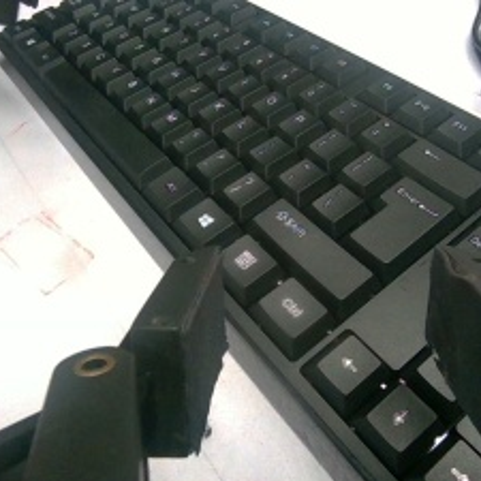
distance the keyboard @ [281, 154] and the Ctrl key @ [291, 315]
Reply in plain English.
Around 69 mm, point to point.
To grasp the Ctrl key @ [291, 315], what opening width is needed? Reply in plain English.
Something like 20 mm.
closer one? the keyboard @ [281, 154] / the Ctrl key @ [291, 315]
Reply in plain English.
Should be the Ctrl key.
